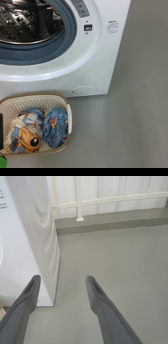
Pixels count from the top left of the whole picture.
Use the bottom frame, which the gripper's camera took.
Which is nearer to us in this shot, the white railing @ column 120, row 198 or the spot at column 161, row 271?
The spot at column 161, row 271 is in front.
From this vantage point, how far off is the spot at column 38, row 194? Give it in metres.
The depth is 0.375 metres.
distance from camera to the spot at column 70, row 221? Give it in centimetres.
That's 107.1 centimetres.
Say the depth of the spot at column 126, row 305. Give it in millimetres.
About 526 millimetres from the camera.
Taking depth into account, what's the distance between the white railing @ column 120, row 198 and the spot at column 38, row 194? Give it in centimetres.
I'd say 85.2 centimetres.
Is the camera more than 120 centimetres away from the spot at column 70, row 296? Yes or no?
no
